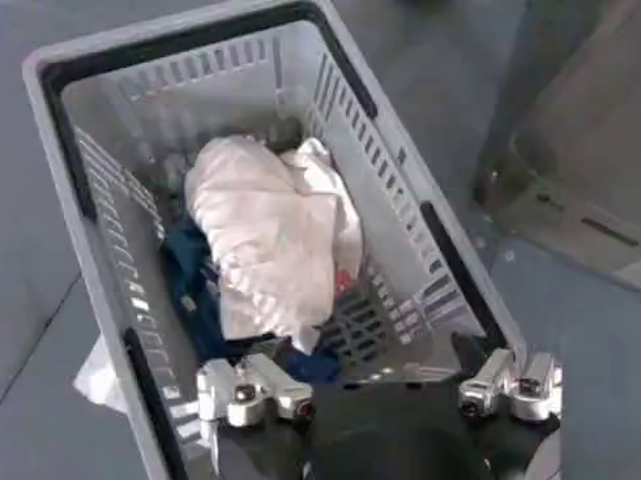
Query: Length of the straight line joining point (595, 111) and the grey laundry basket at (69, 65), in centimetres?
Result: approx. 51.9 centimetres
Query: What depth would a depth sensor at the camera report for point (176, 264), in centimetres?
Result: approx. 53.6 centimetres
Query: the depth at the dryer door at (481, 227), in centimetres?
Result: This photo doesn't show any dryer door.
Query: Estimate depth: point (625, 184). Report lengths in centimetres.
Result: approx. 46.4 centimetres
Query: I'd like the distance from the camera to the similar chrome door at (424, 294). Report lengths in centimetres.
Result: No similar chrome door in view, so I can't say.
